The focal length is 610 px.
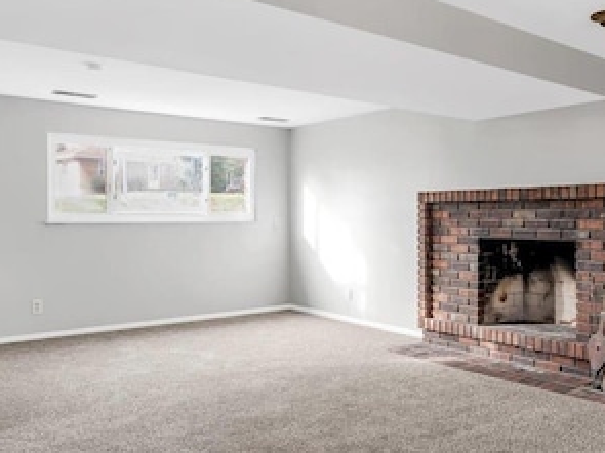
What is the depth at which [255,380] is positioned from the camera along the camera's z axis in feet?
14.3

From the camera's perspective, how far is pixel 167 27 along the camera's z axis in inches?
115

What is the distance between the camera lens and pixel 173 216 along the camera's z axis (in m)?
6.74

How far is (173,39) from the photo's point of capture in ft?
10.2

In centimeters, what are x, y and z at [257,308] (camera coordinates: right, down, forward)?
(-49, 96, 728)

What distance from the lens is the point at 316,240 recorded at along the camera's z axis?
702 cm

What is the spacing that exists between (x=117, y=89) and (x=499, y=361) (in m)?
3.88

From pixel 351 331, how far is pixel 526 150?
2.48 m

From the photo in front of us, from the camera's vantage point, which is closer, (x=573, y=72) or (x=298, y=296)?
(x=573, y=72)

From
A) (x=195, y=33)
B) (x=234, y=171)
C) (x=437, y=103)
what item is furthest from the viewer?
(x=234, y=171)

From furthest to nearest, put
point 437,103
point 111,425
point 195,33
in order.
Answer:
point 437,103, point 111,425, point 195,33

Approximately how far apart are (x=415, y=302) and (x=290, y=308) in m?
2.06

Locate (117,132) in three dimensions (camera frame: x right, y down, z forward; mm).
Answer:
(-1786, -939, 6381)

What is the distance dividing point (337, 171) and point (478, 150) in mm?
1962

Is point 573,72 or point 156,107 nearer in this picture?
point 573,72

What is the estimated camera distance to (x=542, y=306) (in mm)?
5075

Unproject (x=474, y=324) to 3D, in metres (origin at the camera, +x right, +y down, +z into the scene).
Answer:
(1.47, 0.84, 5.00)

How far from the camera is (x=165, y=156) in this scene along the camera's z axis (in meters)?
6.74

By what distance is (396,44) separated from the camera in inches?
117

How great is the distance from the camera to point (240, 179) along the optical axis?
7.23 meters

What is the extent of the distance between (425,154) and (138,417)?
11.1 ft

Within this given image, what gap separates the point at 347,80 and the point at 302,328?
311cm

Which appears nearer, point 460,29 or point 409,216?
point 460,29
